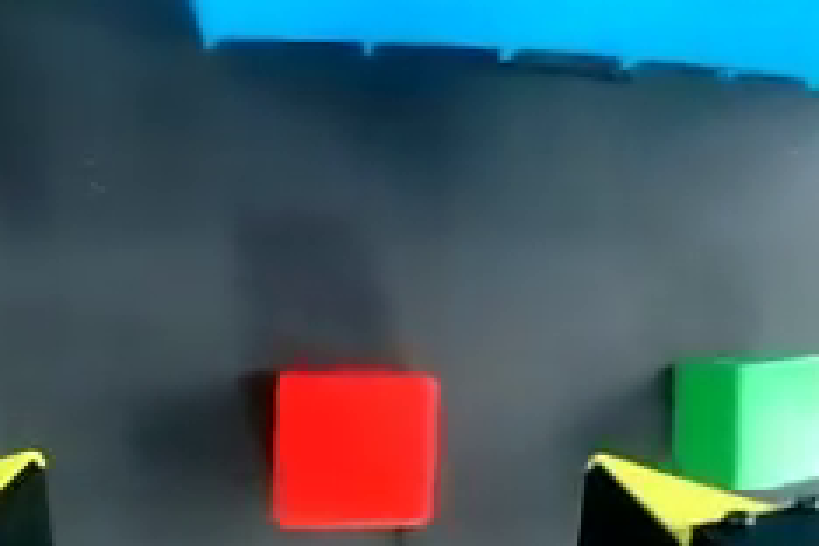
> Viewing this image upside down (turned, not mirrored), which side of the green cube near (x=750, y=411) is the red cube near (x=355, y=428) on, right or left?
right
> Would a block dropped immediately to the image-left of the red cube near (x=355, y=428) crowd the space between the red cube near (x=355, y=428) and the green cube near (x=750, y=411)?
no
